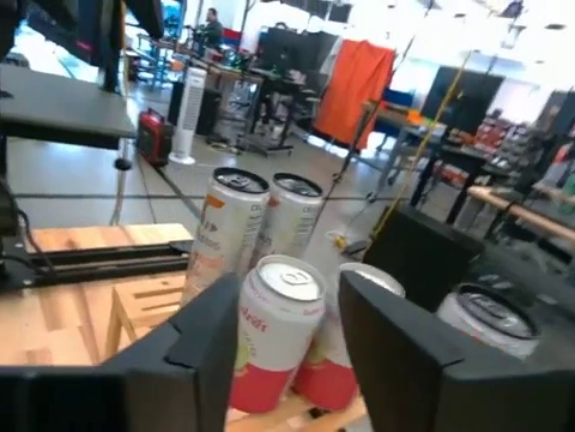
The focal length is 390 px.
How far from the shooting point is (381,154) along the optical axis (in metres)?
5.69

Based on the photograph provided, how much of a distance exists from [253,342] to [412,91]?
5.47 m

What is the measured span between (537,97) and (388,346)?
5473 mm

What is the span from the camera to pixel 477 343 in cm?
6.7

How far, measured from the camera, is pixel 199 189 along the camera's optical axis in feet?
11.23

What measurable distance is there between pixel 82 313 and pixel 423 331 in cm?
62.4

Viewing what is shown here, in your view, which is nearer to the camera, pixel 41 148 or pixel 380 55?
pixel 41 148

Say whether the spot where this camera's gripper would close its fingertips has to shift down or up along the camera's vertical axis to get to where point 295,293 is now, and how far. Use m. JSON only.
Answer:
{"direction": "down", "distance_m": 0.038}

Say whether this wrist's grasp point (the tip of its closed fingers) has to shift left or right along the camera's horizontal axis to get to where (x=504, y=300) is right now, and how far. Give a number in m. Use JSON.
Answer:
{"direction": "right", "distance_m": 0.153}

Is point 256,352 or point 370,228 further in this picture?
point 370,228

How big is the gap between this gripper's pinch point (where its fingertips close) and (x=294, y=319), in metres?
0.17

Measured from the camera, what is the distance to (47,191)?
2.62m

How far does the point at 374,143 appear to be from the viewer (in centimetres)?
573.6

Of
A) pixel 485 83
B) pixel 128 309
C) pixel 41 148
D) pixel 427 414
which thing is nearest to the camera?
pixel 427 414

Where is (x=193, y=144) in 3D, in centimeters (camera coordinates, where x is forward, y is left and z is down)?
(464.3, 115.3, -87.0)

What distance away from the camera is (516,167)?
3000 mm

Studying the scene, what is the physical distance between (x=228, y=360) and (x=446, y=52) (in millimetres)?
5748

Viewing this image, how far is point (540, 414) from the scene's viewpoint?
4.3 centimetres

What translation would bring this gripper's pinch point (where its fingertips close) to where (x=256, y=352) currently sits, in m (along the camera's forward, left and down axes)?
(0.178, 0.025, 0.083)

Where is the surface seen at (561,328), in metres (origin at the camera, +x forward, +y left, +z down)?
(2.659, -1.794, 0.737)

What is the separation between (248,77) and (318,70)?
99.2cm

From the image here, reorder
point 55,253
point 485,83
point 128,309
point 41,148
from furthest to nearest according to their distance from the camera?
point 41,148, point 485,83, point 55,253, point 128,309

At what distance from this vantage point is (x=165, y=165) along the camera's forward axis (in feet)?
12.17

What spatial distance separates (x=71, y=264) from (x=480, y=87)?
308.7cm

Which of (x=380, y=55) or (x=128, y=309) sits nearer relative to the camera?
(x=128, y=309)

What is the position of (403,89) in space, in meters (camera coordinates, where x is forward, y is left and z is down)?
(5.276, -1.531, -1.686)

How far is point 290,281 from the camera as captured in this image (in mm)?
295
